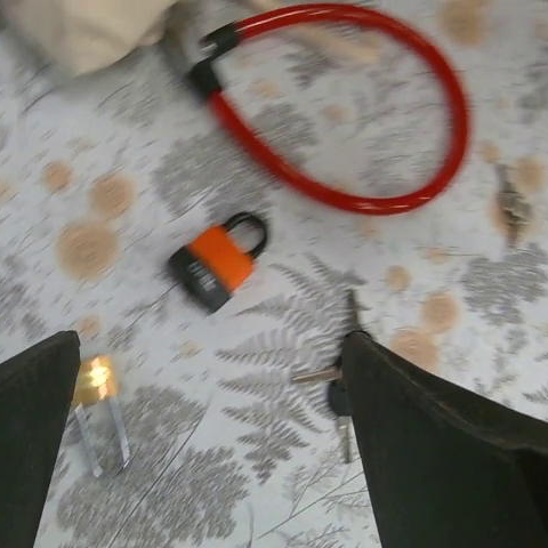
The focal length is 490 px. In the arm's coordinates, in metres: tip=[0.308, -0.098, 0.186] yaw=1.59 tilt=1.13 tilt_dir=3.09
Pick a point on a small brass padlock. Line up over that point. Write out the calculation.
Small brass padlock: pixel (96, 383)
Going straight down, the gripper lands at: (175, 375)
Error right in the picture ≈ -0.048 m
Error up in the picture ≈ -0.005 m
Picture right, in the arm's axes = (cos(yaw), sin(yaw)) = (cos(1.59), sin(1.59)) = (-0.019, 1.000)
Picture up, in the arm's axes = (-sin(yaw), cos(yaw)) = (-1.000, -0.019)
Move = error right × picture right + error up × picture up = -0.048 × (-0.019, 1.000) + (-0.005) × (-1.000, -0.019) = (0.006, -0.048) m
Goal = tip + move = (0.308, -0.098) + (0.006, -0.048) = (0.314, -0.146) m
Length of the move = √(0.006² + (-0.048)²) = 0.048 m
Lined up to begin with (within 0.02 m)? 0.048 ≥ 0.02, so no
